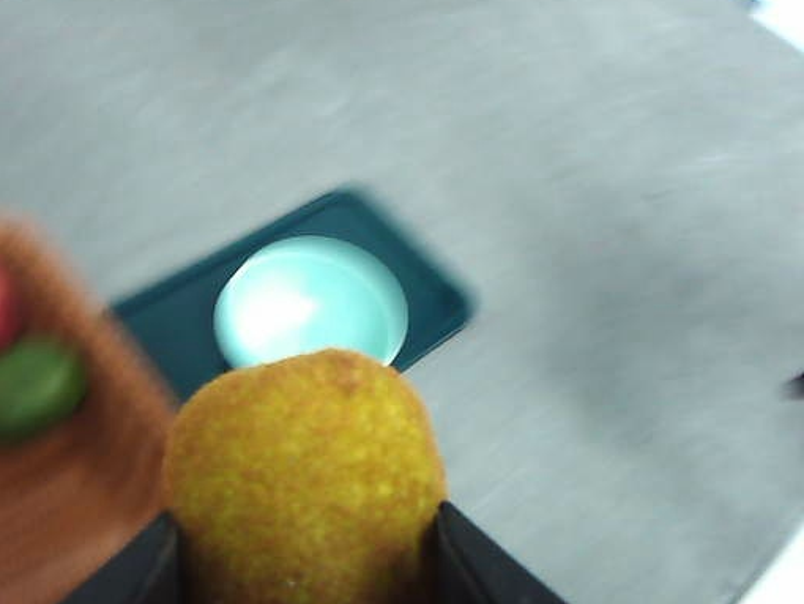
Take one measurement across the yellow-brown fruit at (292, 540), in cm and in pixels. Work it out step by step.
Actual size ≈ 3.6 cm
Edges: (183, 540), (423, 540)
Size in the image = 423 − 183 = 240 px
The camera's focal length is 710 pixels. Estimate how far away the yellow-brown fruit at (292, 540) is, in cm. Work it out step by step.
Depth = focal length × actual size / size in the image = 710 × 3.6 / 240 = 10.7 cm
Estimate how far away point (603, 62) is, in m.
0.768
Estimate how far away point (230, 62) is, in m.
0.683
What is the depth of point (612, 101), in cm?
73.5
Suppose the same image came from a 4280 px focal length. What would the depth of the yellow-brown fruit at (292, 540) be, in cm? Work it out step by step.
Depth = focal length × actual size / size in the image = 4280 × 3.6 / 240 = 64.2 cm
